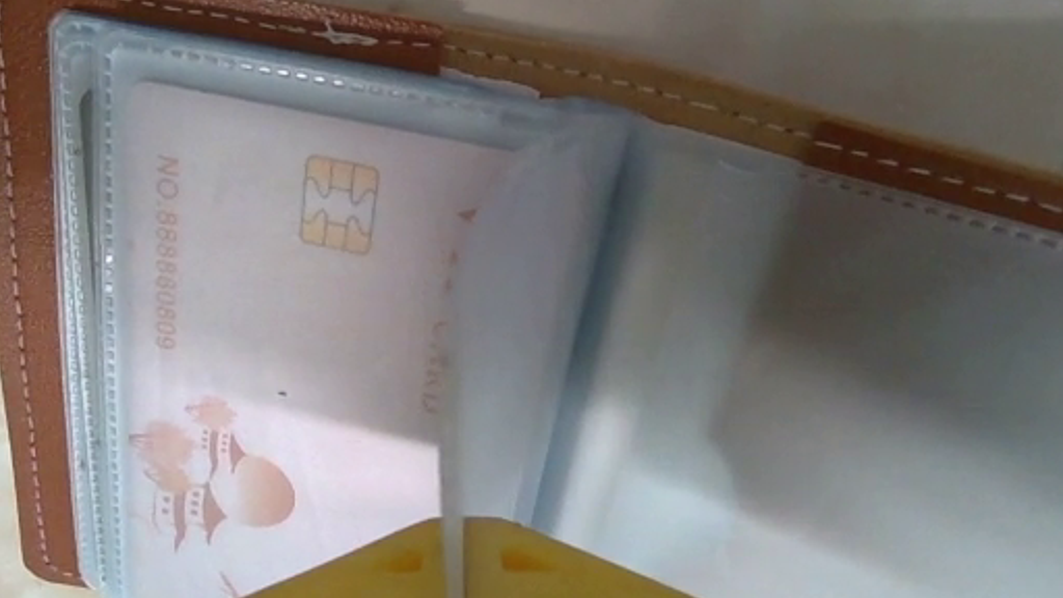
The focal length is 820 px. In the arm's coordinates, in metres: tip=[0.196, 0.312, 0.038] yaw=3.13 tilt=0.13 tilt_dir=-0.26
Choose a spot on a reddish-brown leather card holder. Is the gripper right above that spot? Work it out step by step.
Reddish-brown leather card holder: pixel (5, 158)
Spot straight below the gripper: (478, 482)
Error right in the image ~ -0.064 m
Error up in the image ~ 0.038 m
Image right, in the arm's axes = (cos(yaw), sin(yaw)) = (cos(3.13), sin(3.13)) = (-1.000, 0.012)
Image up, in the arm's axes = (-sin(yaw), cos(yaw)) = (-0.012, -1.000)
Move = error right * image right + error up * image up = -0.064 * (-1.000, 0.012) + 0.038 * (-0.012, -1.000) = (0.064, -0.039) m
Goal = tip + move = (0.196, 0.312) + (0.064, -0.039) = (0.260, 0.273) m
Length of the move = sqrt(0.064**2 + (-0.039)**2) = 0.075 m
Lined up (within 0.02 m)? 0.075 >= 0.02, so no
